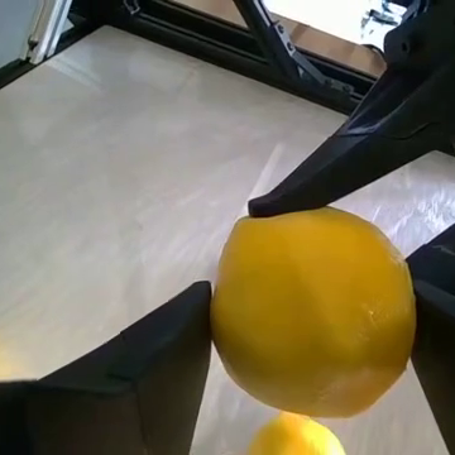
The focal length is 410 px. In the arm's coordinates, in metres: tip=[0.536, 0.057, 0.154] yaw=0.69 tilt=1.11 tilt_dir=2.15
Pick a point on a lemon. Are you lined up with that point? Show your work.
Lemon: pixel (234, 322)
Going straight down, the gripper lands at: (316, 298)
Gap right in the image ≈ -0.021 m
Gap up in the image ≈ -0.013 m
Image right, in the arm's axes = (cos(yaw), sin(yaw)) = (cos(0.69), sin(0.69)) = (0.771, 0.637)
Image up, in the arm's axes = (-sin(yaw), cos(yaw)) = (-0.637, 0.771)
Move = gap right · image right + gap up · image up = -0.021 · (0.771, 0.637) + (-0.013) · (-0.637, 0.771) = (-0.008, -0.023) m
Goal = tip + move = (0.536, 0.057) + (-0.008, -0.023) = (0.528, 0.034) m
Distance to move = √((-0.008)² + (-0.023)²) = 0.024 m
Lined up (within 0.02 m)? 0.024 ≥ 0.02, so no
